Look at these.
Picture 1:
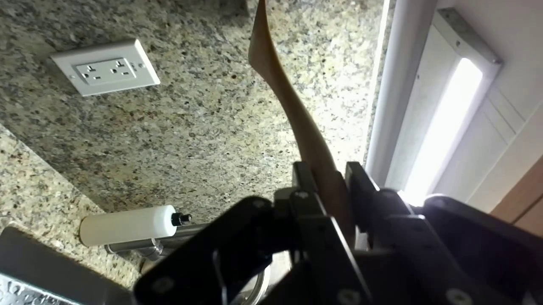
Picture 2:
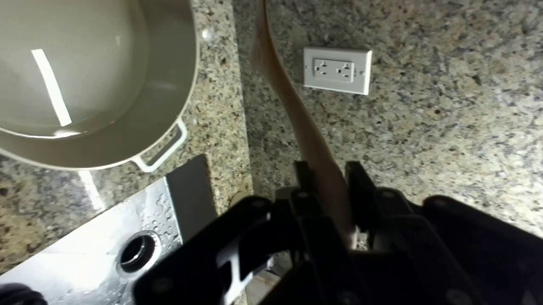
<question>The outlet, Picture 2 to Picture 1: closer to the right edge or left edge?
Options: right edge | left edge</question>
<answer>left edge</answer>
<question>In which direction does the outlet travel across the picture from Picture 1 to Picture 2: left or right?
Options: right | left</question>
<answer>right</answer>
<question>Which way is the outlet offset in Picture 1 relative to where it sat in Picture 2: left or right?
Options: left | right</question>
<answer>left</answer>
